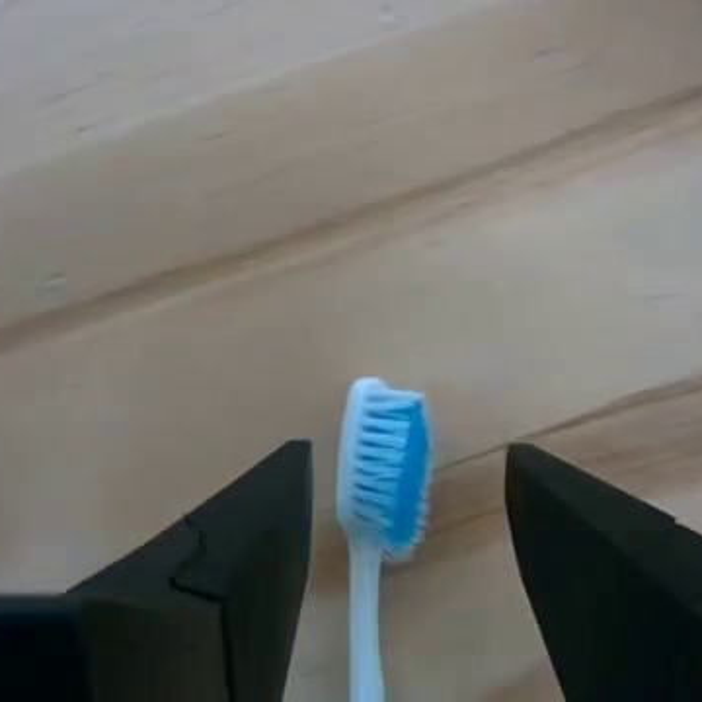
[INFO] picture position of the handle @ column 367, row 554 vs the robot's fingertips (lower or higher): lower
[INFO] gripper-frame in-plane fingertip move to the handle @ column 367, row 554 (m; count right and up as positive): -0.007, -0.024
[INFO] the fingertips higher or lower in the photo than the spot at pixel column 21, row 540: higher
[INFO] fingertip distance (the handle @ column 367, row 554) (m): 0.026
